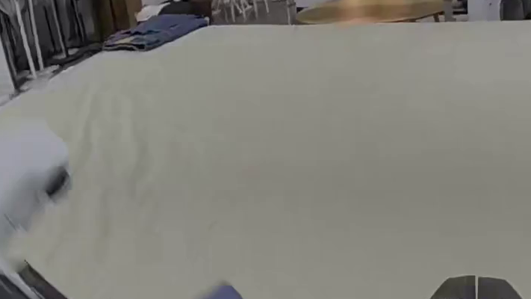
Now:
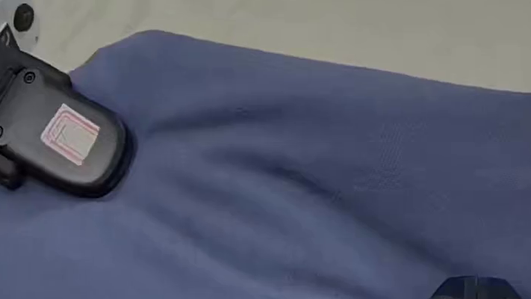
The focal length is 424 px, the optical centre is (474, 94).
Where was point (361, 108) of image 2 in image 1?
out of view
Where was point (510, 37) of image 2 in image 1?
out of view
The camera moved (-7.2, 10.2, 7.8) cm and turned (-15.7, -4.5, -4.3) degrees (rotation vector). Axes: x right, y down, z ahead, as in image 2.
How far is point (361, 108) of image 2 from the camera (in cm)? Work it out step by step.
Same point in image 1: out of view, so can't triangulate
Estimated depth ~ 14.8 cm
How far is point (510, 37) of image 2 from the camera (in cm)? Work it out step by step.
Same point in image 1: out of view, so can't triangulate
Estimated depth ~ 22.6 cm
